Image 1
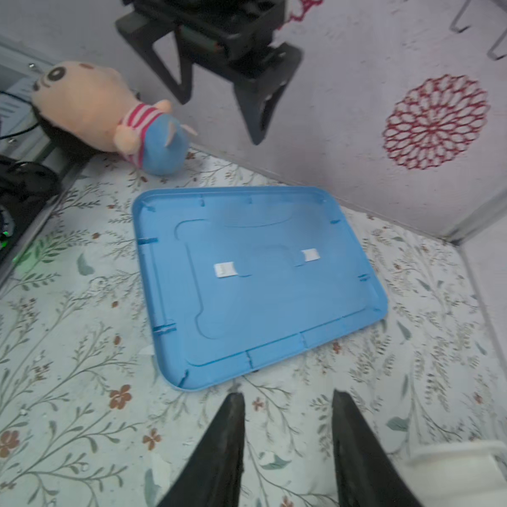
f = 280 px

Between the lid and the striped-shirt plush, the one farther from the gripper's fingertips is the striped-shirt plush.
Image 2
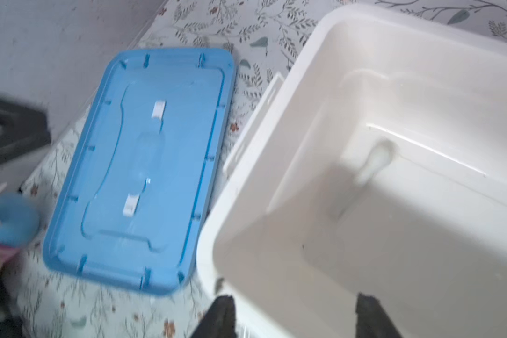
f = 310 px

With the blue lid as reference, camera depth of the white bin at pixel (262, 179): closer.
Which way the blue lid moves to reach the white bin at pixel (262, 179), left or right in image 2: right.
